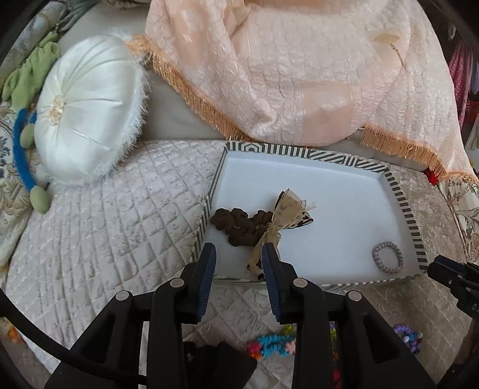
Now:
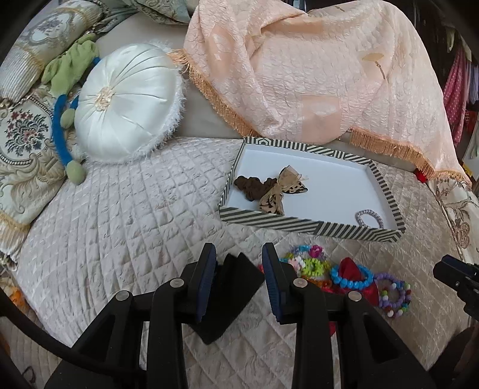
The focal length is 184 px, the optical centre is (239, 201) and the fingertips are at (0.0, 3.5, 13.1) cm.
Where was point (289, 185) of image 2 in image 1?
[290, 222]
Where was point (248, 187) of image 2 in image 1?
[230, 229]
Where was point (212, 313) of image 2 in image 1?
out of view
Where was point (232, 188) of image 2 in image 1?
[209, 227]
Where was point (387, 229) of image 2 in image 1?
[410, 275]
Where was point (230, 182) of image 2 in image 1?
[206, 218]
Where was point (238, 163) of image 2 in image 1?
[217, 184]
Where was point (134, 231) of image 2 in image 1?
[97, 288]
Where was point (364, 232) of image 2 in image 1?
[384, 283]
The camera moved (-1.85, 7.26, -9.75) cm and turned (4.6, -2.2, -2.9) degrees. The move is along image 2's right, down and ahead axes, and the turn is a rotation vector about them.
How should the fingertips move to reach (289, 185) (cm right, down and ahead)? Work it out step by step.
In image 1: (290, 222)
Lens distortion: small
With the camera's turn undone = (290, 222) rotated by (-4.6, 2.2, 2.9) degrees = (297, 240)
Shift in y = 240 - 185 = 55 px
Pixels from centre = 240 - 201 = 39 px
Depth = (focal length * move down - pixels from centre * move ahead) / shift = (184 * 7.26 - 39 * (-9.75)) / 55 = (1335.84 - (-380.25)) / 55 = 1716.09 / 55 = 31.2 cm
Right of the camera ≈ 8.8 cm
Down from the camera ≈ -2.7 cm
Offset = (right, down, depth) - fingertips = (8.8, -2.7, 31.2) - (0.0, 3.5, 13.1) = (8.8, -6.2, 18.1) cm
Is that point where the fingertips would close? no
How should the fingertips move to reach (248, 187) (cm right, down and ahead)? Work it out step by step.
In image 1: (230, 229)
Lens distortion: small
With the camera's turn undone = (230, 229) rotated by (-4.6, 2.2, 2.9) degrees = (235, 244)
Shift in y = 244 - 187 = 57 px
Pixels from centre = 244 - 201 = 43 px
Depth = (focal length * move down - pixels from centre * move ahead) / shift = (184 * 7.26 - 43 * (-9.75)) / 57 = (1335.84 - (-419.25)) / 57 = 1755.09 / 57 = 30.8 cm
Right of the camera ≈ 1.4 cm
Down from the camera ≈ -2.2 cm
Offset = (right, down, depth) - fingertips = (1.4, -2.2, 30.8) - (0.0, 3.5, 13.1) = (1.4, -5.7, 17.7) cm
Is that point where the fingertips would close? no
